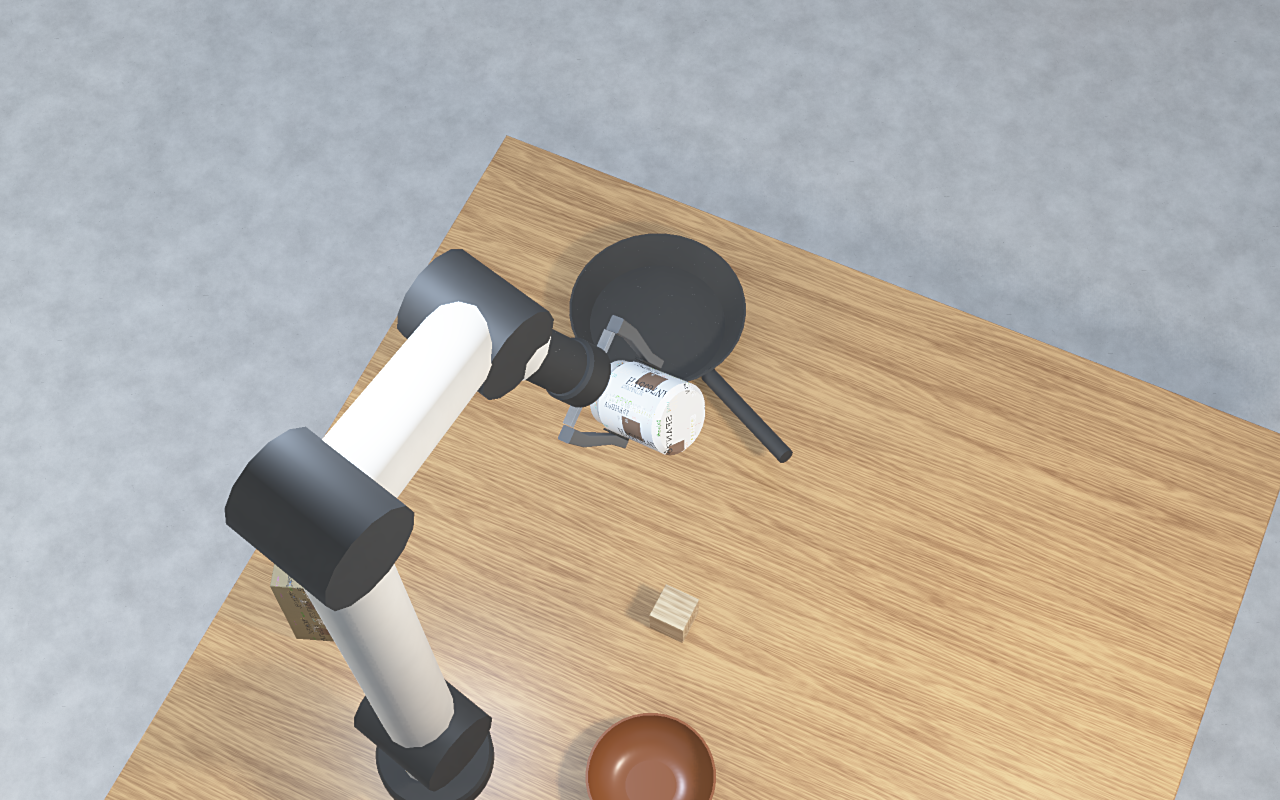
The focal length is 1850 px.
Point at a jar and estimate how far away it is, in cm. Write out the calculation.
Position in the image: (651, 407)
Edges: (607, 388), (700, 428)
Apparent span = sqrt((700 - 607)^2 + (428 - 388)^2) = 101 px
True span ≈ 11.4 cm
Distance = focal length * true span / apparent span = 1850 * 11.4 / 101 = 208.8 cm
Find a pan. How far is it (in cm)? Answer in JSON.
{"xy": [670, 313], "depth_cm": 254.7}
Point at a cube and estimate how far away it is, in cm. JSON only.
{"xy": [674, 613], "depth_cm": 230.1}
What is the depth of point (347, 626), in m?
1.70
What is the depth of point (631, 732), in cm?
225.7
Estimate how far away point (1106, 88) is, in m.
3.60
